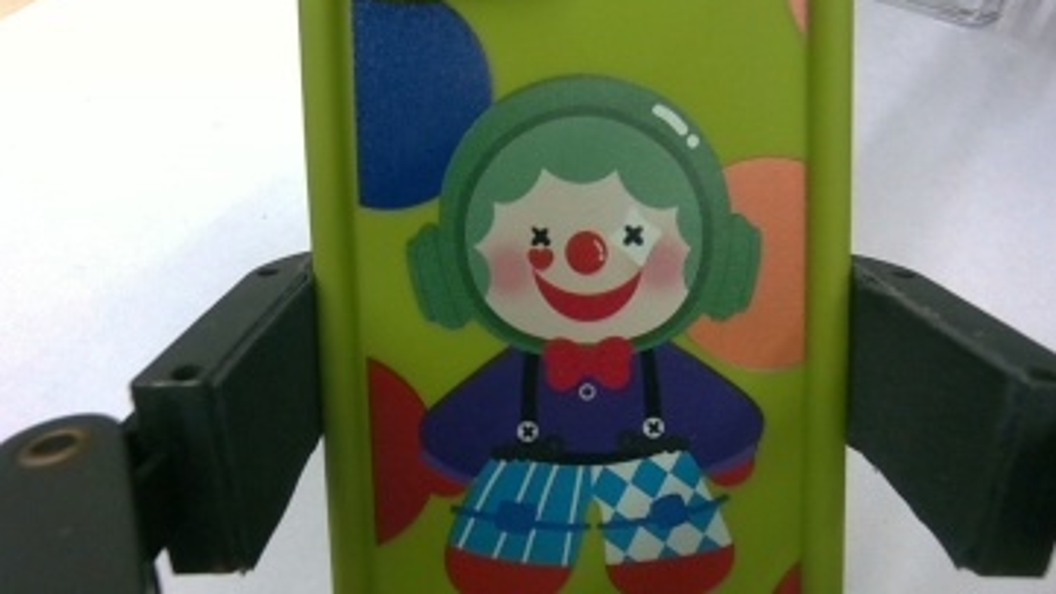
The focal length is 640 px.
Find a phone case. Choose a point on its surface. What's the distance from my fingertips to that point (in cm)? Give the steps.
Where the fingertips would meet: at (581, 279), depth ≈ 11.2 cm
Phone case: at (577, 45), depth ≈ 7.6 cm
Forward = object depth - fingertip depth = 7.6 - 11.2 = -3.6 cm
Right of the fingertips ≈ -0.4 cm
Down from the fingertips ≈ -3.0 cm
Distance = √(forward² + right² + down²) = √((-3.6)² + (-0.4)² + (-3.0)²) = 4.7 cm
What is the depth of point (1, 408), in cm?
18.0
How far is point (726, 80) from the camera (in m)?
0.076
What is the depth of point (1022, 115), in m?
0.211
